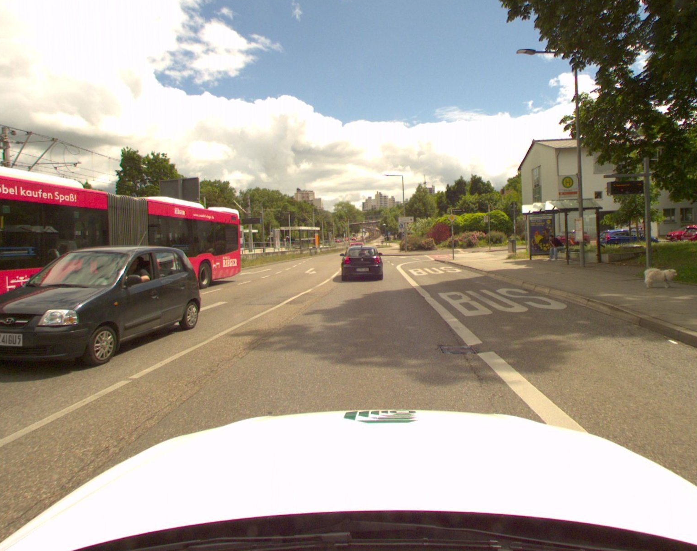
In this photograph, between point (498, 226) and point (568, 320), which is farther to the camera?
point (498, 226)

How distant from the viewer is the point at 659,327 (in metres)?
6.31

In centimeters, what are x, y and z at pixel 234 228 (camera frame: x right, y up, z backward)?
(-464, 194, -1856)

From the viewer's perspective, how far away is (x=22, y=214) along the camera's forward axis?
11.2 meters

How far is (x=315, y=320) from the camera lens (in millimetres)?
8956

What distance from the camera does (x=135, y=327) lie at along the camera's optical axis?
6.71 meters

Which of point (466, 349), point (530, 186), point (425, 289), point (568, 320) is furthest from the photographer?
point (530, 186)

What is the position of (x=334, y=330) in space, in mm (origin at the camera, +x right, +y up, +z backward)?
(-223, -942, -7910)

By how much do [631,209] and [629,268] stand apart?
14.3 m

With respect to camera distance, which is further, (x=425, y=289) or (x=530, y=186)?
(x=530, y=186)

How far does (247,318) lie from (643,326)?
7172 mm

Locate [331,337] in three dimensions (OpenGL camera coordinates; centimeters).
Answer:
(-25, -99, -734)

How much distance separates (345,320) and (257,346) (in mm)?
2351

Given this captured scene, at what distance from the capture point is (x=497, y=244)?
145 ft

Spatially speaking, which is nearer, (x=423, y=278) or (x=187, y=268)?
(x=187, y=268)

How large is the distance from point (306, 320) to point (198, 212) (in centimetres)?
827

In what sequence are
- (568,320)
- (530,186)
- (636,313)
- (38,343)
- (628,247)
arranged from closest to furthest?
(38,343)
(636,313)
(568,320)
(628,247)
(530,186)

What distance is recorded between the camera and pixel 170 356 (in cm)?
650

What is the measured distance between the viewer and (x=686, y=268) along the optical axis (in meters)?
11.7

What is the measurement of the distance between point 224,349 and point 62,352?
2.00 m

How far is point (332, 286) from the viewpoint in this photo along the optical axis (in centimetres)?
1575

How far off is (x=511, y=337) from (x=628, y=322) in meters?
2.10

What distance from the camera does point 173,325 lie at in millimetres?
8107
